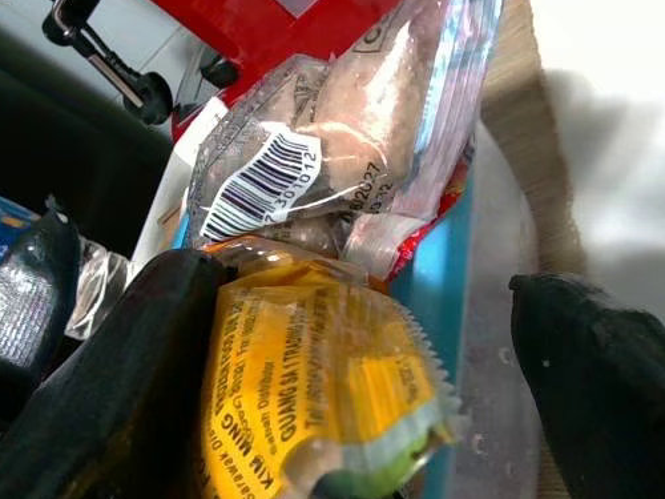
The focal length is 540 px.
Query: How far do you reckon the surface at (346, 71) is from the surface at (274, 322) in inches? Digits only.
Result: 2.1
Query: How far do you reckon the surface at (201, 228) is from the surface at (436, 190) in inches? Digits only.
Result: 2.0
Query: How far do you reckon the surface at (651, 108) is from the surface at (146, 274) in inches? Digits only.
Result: 7.1
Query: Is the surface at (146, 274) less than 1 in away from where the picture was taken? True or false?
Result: false
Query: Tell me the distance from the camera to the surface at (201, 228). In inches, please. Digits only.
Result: 4.6
